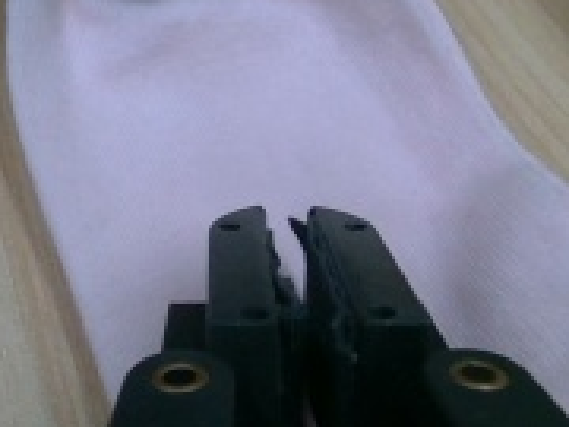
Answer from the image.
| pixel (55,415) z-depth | 10.2 centimetres |
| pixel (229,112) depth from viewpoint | 12.0 centimetres |
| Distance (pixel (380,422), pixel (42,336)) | 6.1 centimetres |
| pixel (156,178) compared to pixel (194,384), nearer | pixel (194,384) |
